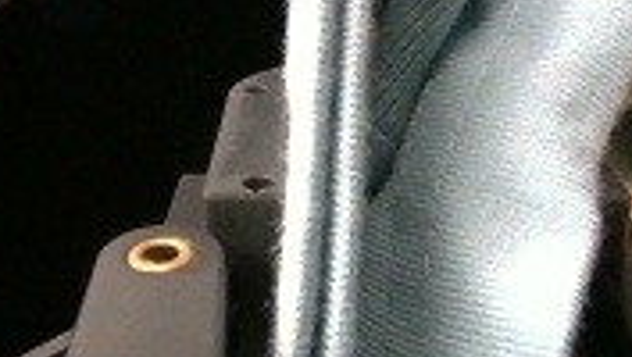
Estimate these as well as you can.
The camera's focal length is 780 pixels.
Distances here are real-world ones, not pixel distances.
> How far is the spot at <83, 19> to the spot at <515, 290>?
About 1213mm
> how far away is the spot at <8, 262> from the camera in this shot
About 1207mm
> What's the spatial distance between the spot at <501, 173> and the spot at <8, 262>?
About 1242mm
> How far away from the viewer does the spot at <83, 19> sit?
About 1191mm
> Tell me the distance from the viewpoint to the spot at <515, 290>.
About 69mm
